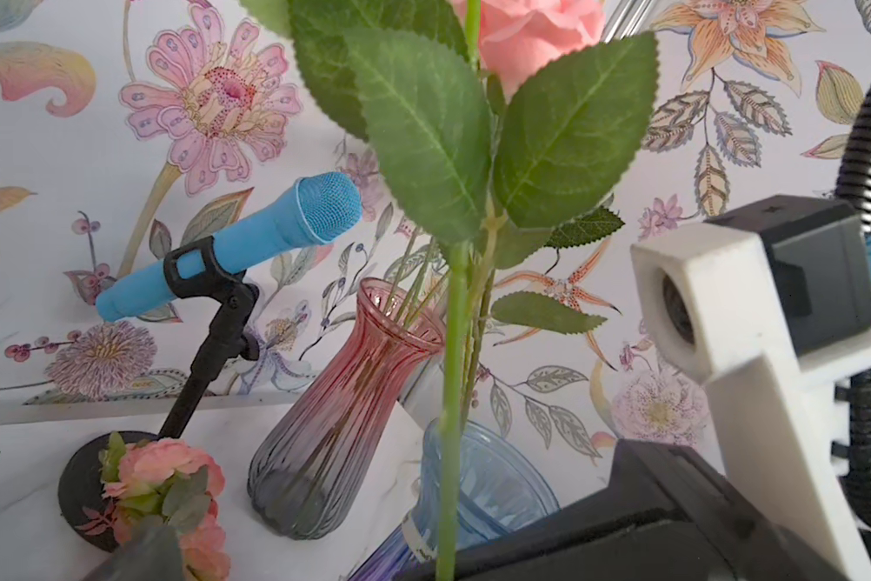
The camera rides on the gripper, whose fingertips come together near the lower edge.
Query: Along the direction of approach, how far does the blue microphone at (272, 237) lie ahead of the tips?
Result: about 0.314 metres
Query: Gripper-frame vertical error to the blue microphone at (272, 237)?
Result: down by 0.108 metres
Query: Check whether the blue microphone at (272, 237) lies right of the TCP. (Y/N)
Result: N
